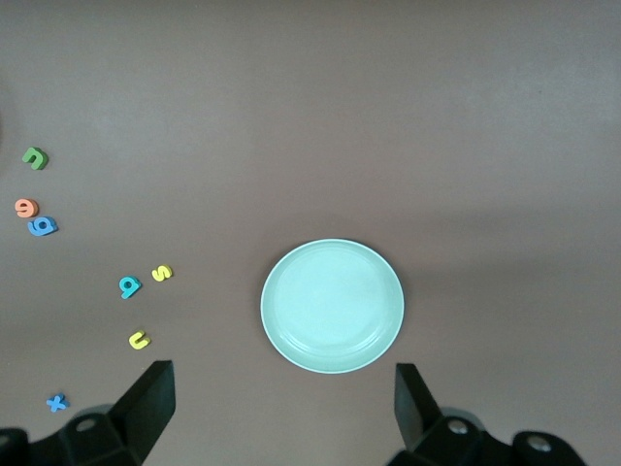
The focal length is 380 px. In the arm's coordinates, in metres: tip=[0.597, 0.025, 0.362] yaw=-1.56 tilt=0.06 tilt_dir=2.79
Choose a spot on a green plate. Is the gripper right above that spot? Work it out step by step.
Green plate: pixel (333, 305)
Going straight down, the gripper lands at: (308, 232)
Gap right in the picture ≈ 0.035 m
Gap up in the picture ≈ -0.106 m
Picture right, in the arm's axes = (cos(yaw), sin(yaw)) = (cos(-1.56), sin(-1.56)) = (0.011, -1.000)
Picture up, in the arm's axes = (-sin(yaw), cos(yaw)) = (1.000, 0.011)
Move = gap right * picture right + gap up * picture up = 0.035 * (0.011, -1.000) + (-0.106) * (1.000, 0.011) = (-0.106, -0.036) m
Goal = tip + move = (0.597, 0.025) + (-0.106, -0.036) = (0.491, -0.011) m
Distance to move = sqrt((-0.106)^2 + (-0.036)^2) = 0.112 m
Lined up (within 0.02 m)? 0.112 >= 0.02, so no
